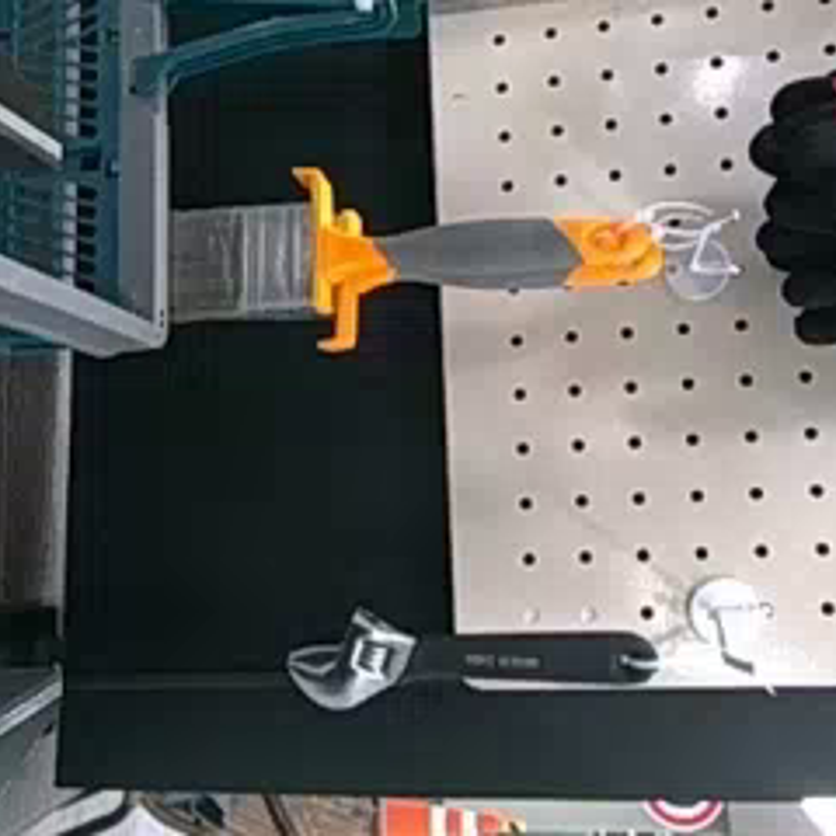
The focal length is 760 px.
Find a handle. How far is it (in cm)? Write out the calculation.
Position in the image: (506, 656)
Edges: (412, 658), (656, 658)
Apparent span = 656 − 412 = 244 px
Actual span ≈ 9.9 cm
Distance = focal length × actual span / apparent span = 760 × 9.9 / 244 = 30.8 cm
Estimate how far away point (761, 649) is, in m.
0.38
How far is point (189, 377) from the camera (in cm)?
47.0
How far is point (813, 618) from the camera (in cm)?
37.6
